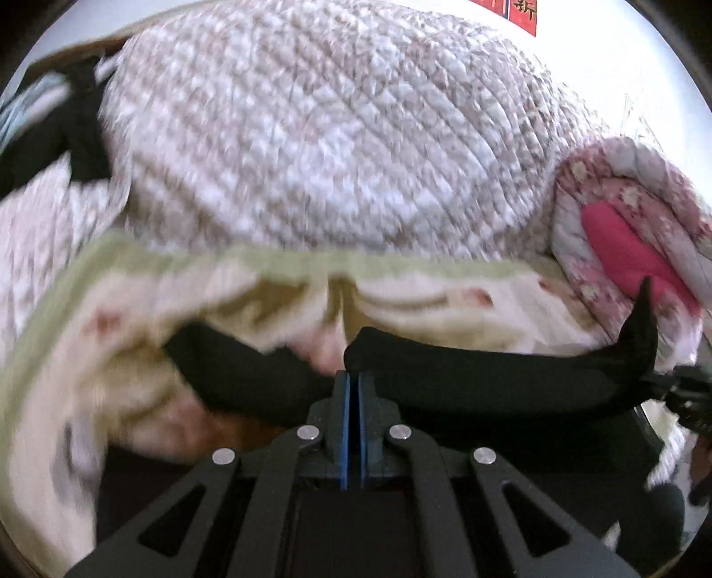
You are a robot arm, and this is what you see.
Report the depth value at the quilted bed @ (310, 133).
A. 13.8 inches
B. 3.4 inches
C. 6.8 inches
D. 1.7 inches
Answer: A
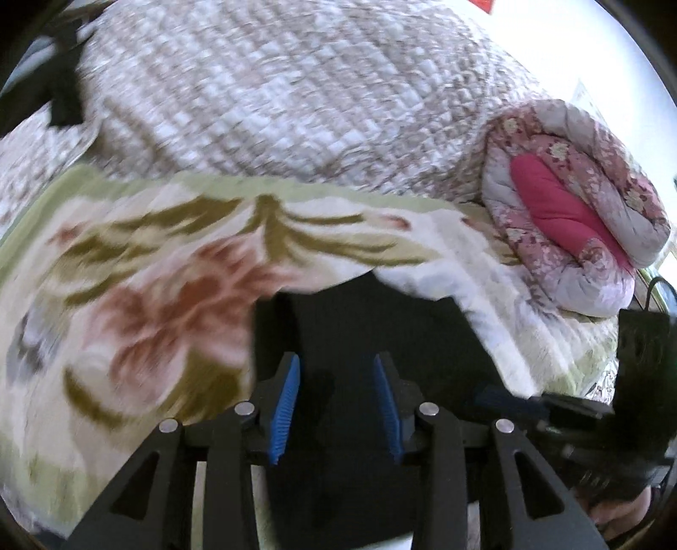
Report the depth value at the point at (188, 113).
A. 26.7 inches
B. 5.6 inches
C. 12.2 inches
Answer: C
